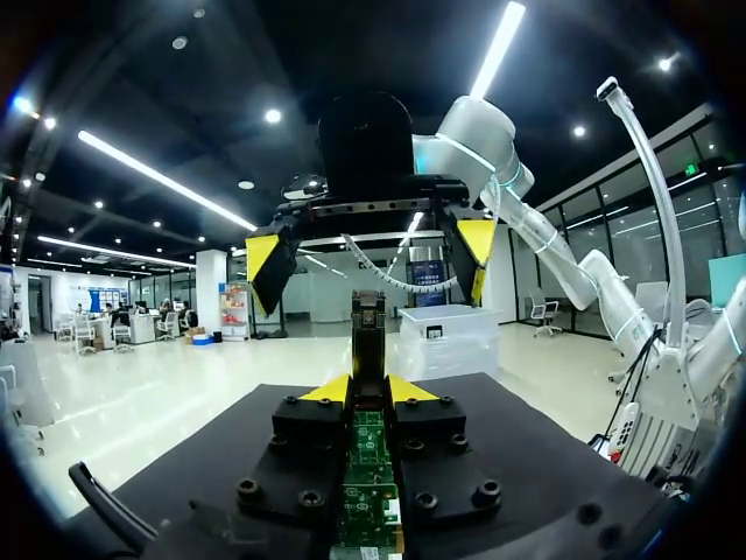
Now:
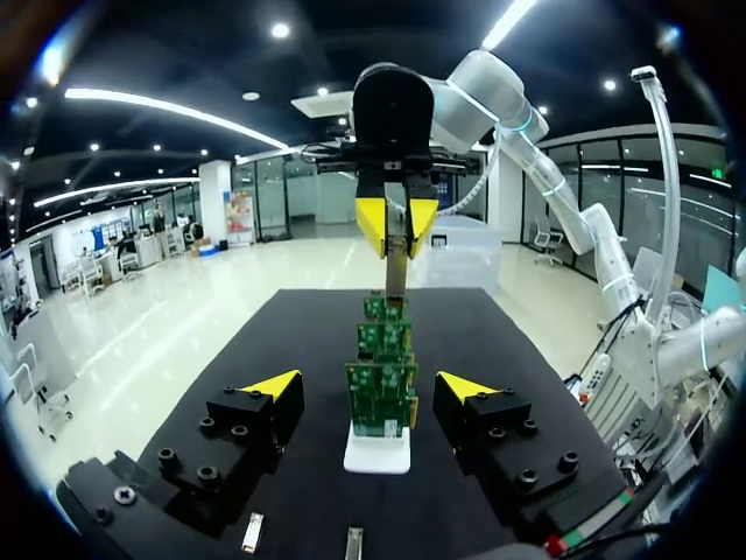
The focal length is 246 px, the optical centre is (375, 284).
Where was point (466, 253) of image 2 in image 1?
[463, 341]
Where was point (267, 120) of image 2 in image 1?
[261, 213]
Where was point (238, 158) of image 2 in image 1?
[234, 249]
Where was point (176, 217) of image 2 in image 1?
[172, 301]
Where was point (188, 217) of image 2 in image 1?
[183, 303]
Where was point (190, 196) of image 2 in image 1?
[187, 282]
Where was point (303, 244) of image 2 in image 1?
[298, 342]
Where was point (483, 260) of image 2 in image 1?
[481, 345]
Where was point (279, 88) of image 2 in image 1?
[272, 179]
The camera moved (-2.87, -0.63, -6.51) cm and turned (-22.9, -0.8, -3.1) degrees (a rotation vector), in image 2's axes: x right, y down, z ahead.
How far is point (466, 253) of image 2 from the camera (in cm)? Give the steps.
Match in image 1: (463, 341)
Lens distortion: small
Corrected for the turn = (463, 341) rotated by (22.9, 0.8, 3.1) degrees = (465, 246)
Disparity in y = 246 - 253 = -7 px, too small to triangulate
Depth ≈ 241.4 cm
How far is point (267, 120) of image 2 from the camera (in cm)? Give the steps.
Match in image 1: (261, 213)
Lens distortion: too large to triangulate
Depth ≈ 334.7 cm
